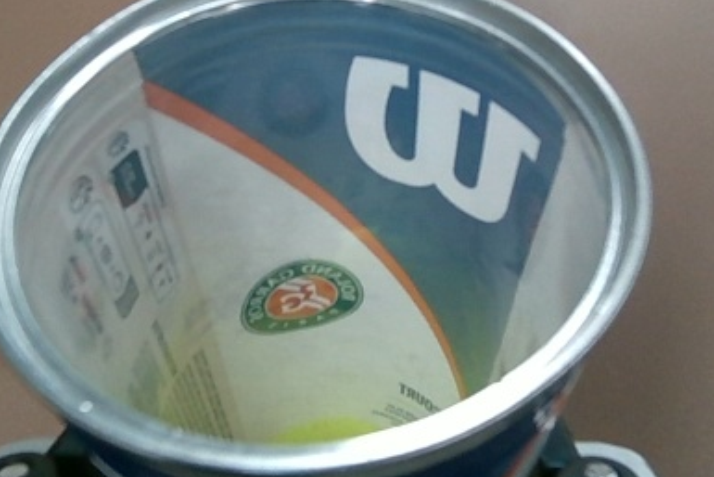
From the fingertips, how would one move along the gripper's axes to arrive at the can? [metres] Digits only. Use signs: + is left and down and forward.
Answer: [0.005, -0.042, 0.007]
